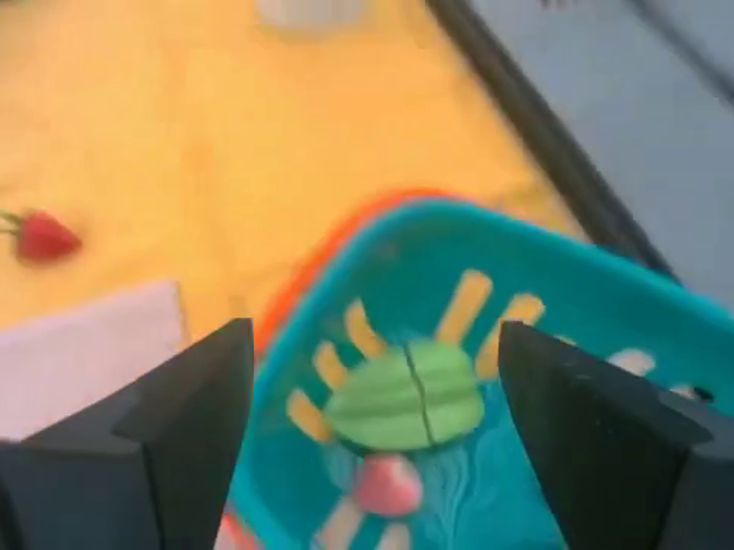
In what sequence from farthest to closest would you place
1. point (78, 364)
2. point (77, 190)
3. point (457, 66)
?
1. point (457, 66)
2. point (77, 190)
3. point (78, 364)

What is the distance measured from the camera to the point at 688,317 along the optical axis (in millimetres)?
210

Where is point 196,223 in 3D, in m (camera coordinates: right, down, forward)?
(-0.114, -0.034, 0.324)

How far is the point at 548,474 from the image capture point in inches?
3.53

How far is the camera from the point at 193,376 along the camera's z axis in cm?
7.9

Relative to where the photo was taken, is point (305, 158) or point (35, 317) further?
point (305, 158)

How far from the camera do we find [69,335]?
286mm

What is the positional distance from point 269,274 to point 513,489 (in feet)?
0.60

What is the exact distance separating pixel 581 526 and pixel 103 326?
0.935 feet

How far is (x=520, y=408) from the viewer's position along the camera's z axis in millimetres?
98

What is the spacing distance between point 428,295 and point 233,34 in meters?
0.29

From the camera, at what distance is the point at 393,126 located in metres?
0.37

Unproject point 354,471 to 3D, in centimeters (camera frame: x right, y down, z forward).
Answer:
(-0.7, 10.2, 25.8)

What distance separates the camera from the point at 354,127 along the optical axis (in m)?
0.36

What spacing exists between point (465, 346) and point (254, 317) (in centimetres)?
12.5

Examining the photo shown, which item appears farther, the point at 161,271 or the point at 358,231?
the point at 161,271

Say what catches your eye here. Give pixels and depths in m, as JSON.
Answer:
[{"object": "green leafy toy", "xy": [407, 394], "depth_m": 0.246}, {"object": "strawberry", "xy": [45, 234], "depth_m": 0.293}]

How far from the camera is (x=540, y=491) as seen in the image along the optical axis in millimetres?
264
